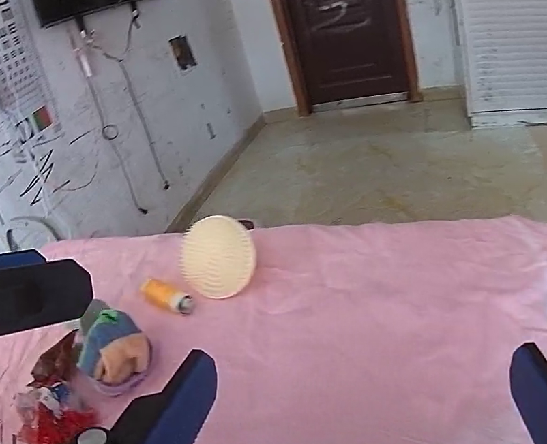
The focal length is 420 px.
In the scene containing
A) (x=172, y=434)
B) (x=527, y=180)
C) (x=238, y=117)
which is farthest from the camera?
(x=238, y=117)

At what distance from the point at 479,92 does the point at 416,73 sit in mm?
677

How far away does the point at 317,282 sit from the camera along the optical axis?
0.29 m

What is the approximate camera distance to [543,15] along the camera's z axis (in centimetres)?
168.2

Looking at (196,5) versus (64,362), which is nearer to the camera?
(64,362)

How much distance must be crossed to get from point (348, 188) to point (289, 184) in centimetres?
34.1

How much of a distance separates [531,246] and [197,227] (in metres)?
0.25

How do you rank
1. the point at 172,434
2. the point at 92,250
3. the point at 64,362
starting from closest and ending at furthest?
1. the point at 172,434
2. the point at 64,362
3. the point at 92,250

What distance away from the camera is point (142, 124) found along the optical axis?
1833 millimetres

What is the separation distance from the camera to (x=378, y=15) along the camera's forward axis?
2.53m

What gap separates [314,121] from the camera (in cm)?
286.6

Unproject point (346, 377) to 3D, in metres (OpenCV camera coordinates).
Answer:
(0.038, 0.084, 0.213)

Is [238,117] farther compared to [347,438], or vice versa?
[238,117]

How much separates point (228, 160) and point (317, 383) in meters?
2.42

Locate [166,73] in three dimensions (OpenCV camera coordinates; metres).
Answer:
(-0.570, -0.751, 2.016)

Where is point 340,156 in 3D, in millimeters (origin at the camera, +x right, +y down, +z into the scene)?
(366, -362, 2285)

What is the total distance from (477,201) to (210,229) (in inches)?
60.41

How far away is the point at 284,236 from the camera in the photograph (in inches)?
13.88

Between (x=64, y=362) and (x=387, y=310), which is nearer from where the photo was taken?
(x=387, y=310)

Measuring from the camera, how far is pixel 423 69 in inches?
103.92

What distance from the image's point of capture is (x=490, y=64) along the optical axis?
1.95 metres

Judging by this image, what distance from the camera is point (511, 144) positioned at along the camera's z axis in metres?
1.89

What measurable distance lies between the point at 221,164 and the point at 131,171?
32.34 inches
